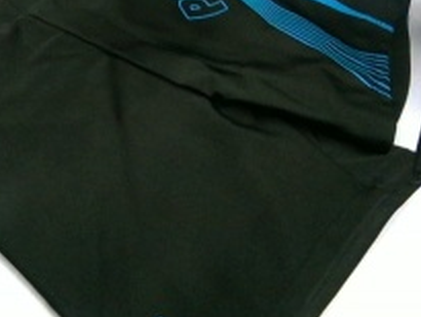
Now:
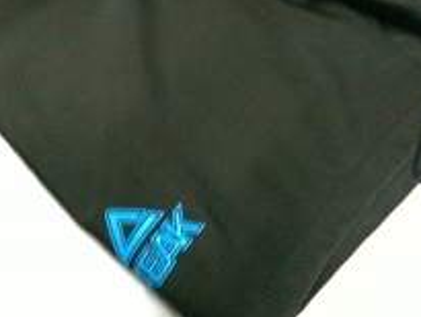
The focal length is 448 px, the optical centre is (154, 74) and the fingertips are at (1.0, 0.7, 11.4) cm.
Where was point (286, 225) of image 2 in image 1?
out of view
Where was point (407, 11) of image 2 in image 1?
[334, 125]
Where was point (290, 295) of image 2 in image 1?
out of view
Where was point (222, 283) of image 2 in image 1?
out of view
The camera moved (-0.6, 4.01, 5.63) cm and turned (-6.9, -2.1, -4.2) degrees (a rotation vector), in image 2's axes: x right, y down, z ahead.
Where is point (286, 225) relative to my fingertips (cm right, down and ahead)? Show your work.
In image 1: out of view, so can't triangulate
Depth ≈ 16.5 cm
Right of the camera = (x − centre x) × depth ÷ focal length = (286 − 154) × 16.5 ÷ 448 = 4.9 cm
Down from the camera = (y − centre y) × depth ÷ focal length = (225 − 74) × 16.5 ÷ 448 = 5.6 cm
Offset = (right, down, depth) − fingertips = (4.9, 5.6, 16.5) − (1.0, 0.7, 11.4) = (3.9, 4.9, 5.1) cm
Would the fingertips close on that exact spot? no
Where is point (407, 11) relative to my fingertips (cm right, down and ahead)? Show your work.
In image 1: (334, 125)
Lens distortion: small
With the camera's turn undone = (334, 125) rotated by (6.9, 2.1, 4.2) degrees = (349, 85)
Shift in y = 85 − 11 = 74 px
Pixels from centre = 85 − 74 = 11 px
Depth = (focal length × move down − pixels from centre × move ahead) ÷ shift = (448 × 4.01 − 11 × 5.63) ÷ 74 = (1796.48 − 61.93) ÷ 74 = 1734.55 ÷ 74 = 23.4 cm
Right of the camera ≈ 13.3 cm
Down from the camera ≈ -3.4 cm
Offset = (right, down, depth) − fingertips = (13.3, -3.4, 23.4) − (1.0, 0.7, 11.4) = (12.3, -4.1, 12.0) cm
Would the fingertips close on that exact spot? no
